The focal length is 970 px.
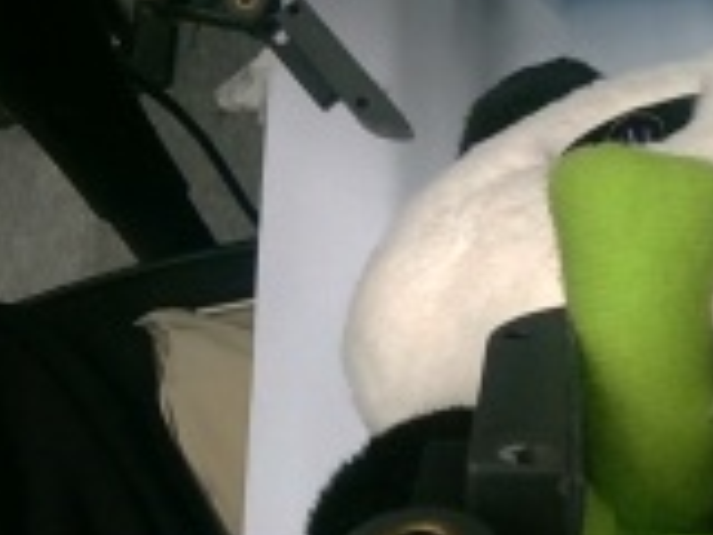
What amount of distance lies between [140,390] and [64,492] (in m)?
0.061

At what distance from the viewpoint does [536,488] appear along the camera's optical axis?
0.073m

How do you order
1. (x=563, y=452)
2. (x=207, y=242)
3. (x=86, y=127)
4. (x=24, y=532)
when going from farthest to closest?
(x=207, y=242) → (x=86, y=127) → (x=24, y=532) → (x=563, y=452)

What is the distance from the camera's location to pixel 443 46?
0.351 m

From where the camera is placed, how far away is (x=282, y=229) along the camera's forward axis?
0.340m

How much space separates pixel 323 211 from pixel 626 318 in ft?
0.797

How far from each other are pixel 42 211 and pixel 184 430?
40.98 inches

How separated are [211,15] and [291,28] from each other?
0.023 metres

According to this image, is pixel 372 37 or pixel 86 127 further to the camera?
pixel 86 127

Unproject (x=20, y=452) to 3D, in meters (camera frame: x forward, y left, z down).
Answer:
(0.423, 0.133, 0.076)

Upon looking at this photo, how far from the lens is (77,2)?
508 mm

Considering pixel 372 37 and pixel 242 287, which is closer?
pixel 372 37

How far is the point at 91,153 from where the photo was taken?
59.4cm

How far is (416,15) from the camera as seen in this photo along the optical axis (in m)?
0.362

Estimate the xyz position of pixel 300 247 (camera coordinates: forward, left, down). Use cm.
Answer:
(33.4, 1.7, -0.6)

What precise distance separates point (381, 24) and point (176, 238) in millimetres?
338

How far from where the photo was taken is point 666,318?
97mm

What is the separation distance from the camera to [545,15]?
339 mm

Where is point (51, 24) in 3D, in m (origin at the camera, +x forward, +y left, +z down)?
(0.510, 0.142, -0.116)

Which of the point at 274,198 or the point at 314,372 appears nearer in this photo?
the point at 314,372

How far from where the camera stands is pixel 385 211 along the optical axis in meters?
0.327

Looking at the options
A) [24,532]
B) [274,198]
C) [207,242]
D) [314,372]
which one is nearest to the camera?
[314,372]

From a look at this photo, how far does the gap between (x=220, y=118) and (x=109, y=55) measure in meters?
0.824
